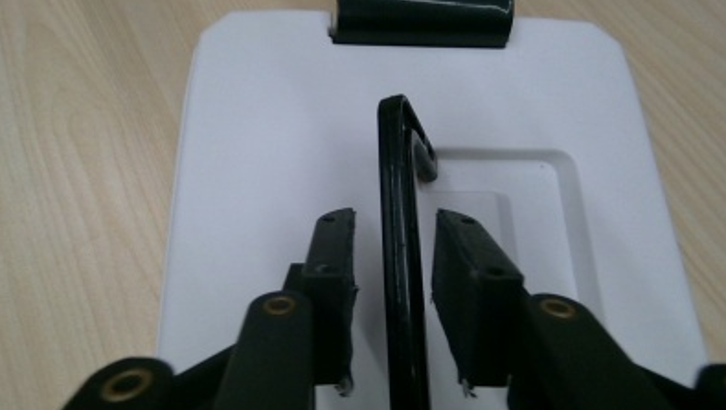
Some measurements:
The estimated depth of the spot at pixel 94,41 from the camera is 17.9cm.
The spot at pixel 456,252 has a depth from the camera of 8.2cm.
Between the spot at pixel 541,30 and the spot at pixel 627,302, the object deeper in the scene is the spot at pixel 541,30.
